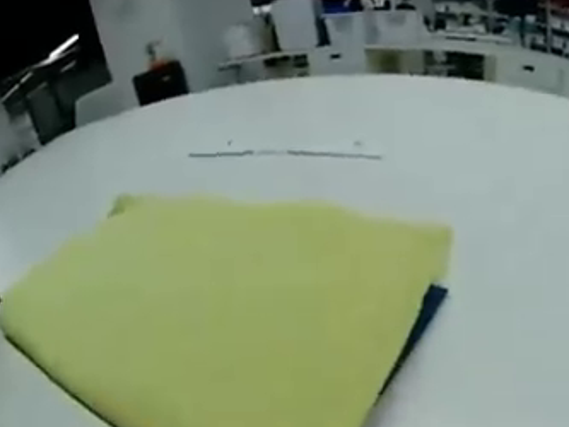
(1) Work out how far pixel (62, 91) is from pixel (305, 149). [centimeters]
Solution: I'd say 578.2 centimeters.
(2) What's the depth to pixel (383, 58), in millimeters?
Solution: 2386 millimeters, roughly.
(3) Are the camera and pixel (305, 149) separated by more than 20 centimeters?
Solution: Yes.
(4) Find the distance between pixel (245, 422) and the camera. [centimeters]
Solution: Roughly 13.9 centimeters.
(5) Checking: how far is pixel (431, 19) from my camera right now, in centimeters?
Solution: 520.8 centimeters from the camera.
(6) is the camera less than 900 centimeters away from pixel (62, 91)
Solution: Yes.
